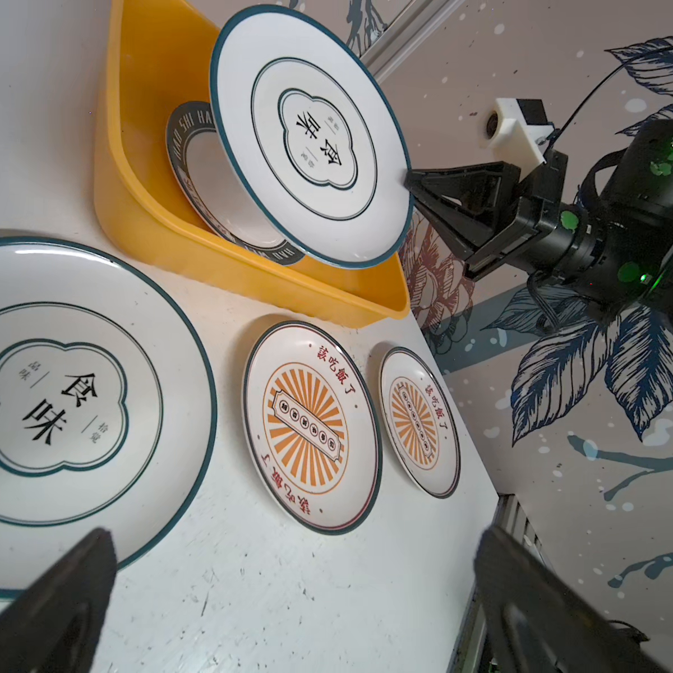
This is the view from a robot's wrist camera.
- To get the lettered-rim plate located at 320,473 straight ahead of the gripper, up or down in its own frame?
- In the tool frame, pointing straight at the lettered-rim plate located at 320,473 requires the gripper to move down.
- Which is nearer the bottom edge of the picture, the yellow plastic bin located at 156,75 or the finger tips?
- The finger tips are closer to the bottom edge than the yellow plastic bin located at 156,75.
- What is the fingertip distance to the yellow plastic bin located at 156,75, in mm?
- The separation between the fingertips and the yellow plastic bin located at 156,75 measures 407 mm.
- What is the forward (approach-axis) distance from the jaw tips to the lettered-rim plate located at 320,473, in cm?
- For the fingertips to be even with the lettered-rim plate located at 320,473, the arm must advance 19 cm.
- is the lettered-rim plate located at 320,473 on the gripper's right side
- Yes
